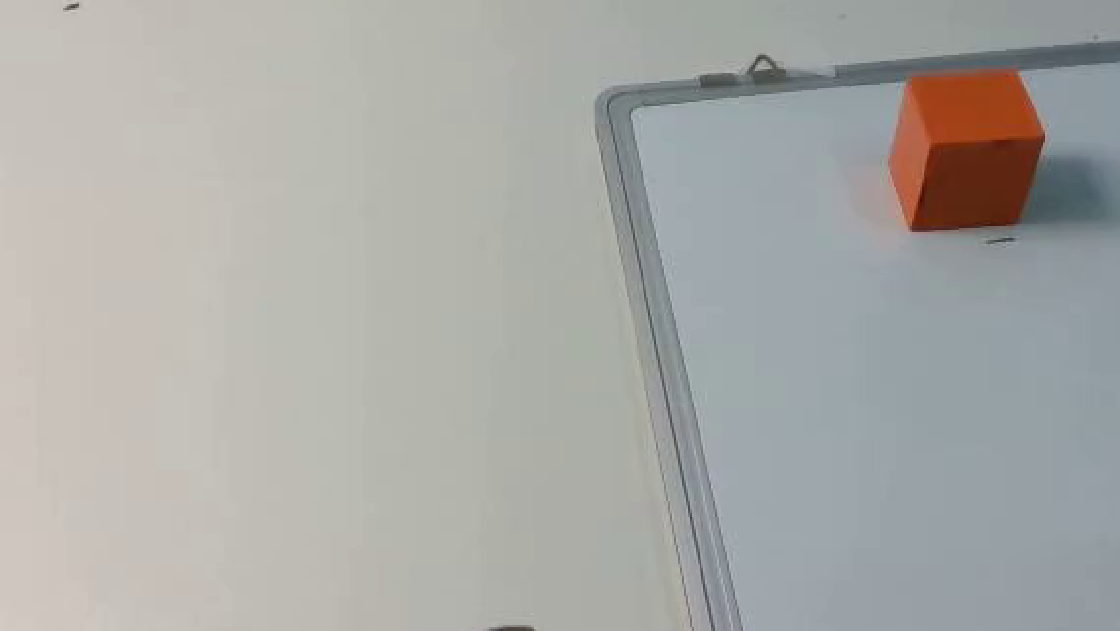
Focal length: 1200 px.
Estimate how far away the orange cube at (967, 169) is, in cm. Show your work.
Real size ≈ 6.7 cm
Endpoints: (967, 73), (967, 227)
Size in pixels = 227 - 73 = 154 px
Distance = focal length · real size / size in pixels = 1200 · 6.7 / 154 = 52.2 cm
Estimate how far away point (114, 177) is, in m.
0.59
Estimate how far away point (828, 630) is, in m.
0.42
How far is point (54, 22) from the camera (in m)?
0.69
